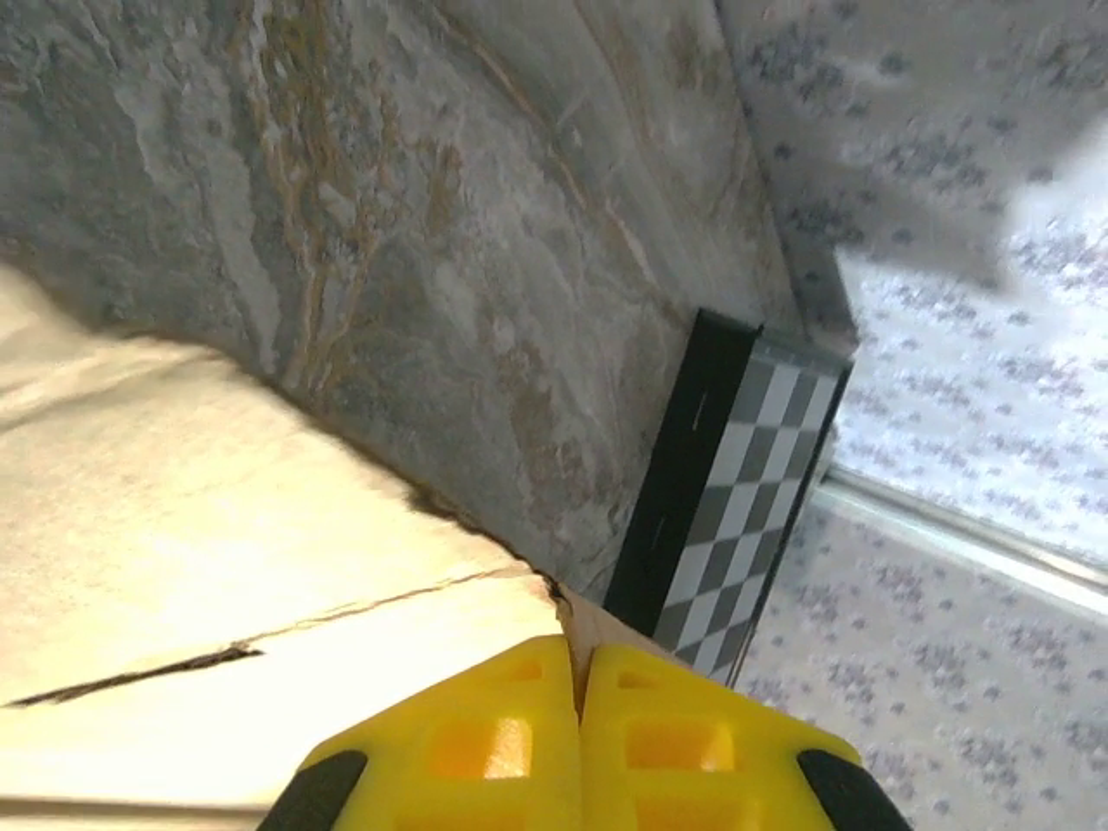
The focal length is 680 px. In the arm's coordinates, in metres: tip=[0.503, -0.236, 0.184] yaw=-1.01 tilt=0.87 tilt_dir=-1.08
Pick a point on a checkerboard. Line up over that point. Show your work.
Checkerboard: at (755, 397)
Spot straight below the gripper: (130, 365)
Error right in the picture: about 0.302 m
Error up in the picture: about -0.113 m
Picture right, in the arm's axes = (cos(yaw), sin(yaw)) = (cos(-1.01), sin(-1.01)) = (0.532, -0.847)
Picture up, in the arm's axes = (-sin(yaw), cos(yaw)) = (0.847, 0.532)
Move = error right * picture right + error up * picture up = 0.302 * (0.532, -0.847) + (-0.113) * (0.847, 0.532) = (0.065, -0.316) m
Goal = tip + move = (0.503, -0.236) + (0.065, -0.316) = (0.568, -0.552) m
Length of the move = sqrt(0.065^2 + (-0.316)^2) = 0.323 m
Lined up already (within 0.02 m)? 0.323 >= 0.02, so no
